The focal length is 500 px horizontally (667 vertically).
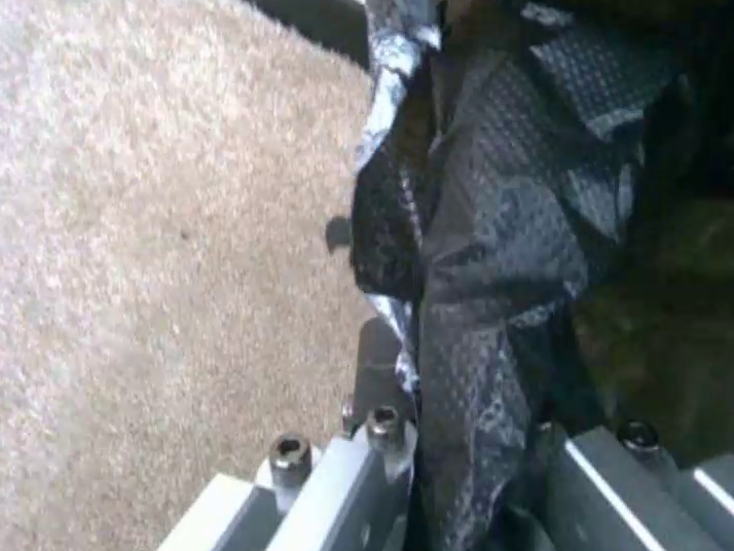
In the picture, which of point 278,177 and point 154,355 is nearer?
point 154,355

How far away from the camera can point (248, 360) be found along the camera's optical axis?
1.300 feet

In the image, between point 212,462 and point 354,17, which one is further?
point 354,17

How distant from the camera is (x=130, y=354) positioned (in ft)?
1.22

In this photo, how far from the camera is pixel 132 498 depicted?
0.34 meters

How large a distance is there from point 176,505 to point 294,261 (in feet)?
0.55

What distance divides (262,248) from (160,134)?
4.44 inches

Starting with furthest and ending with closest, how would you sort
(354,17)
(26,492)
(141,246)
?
(354,17) → (141,246) → (26,492)

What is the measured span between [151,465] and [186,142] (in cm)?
20.0

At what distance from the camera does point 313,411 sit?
1.316 ft

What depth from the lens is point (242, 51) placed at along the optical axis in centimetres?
47.8

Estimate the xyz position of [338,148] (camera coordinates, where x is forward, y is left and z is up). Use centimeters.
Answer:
(47.9, 2.6, 9.1)

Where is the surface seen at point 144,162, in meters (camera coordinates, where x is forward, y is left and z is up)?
(0.417, 0.181, 0.069)

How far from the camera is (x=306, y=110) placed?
48.1 centimetres

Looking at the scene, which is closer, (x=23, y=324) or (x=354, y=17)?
(x=23, y=324)

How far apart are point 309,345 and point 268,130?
157 millimetres

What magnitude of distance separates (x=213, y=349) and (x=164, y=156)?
13.2 cm

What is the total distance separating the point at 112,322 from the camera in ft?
1.22

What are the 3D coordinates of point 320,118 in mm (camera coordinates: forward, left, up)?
(483, 44, 113)

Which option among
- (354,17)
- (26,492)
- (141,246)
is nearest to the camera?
(26,492)

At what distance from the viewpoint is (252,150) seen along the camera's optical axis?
0.45 meters

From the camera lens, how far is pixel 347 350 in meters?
0.42

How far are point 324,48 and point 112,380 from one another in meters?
0.30
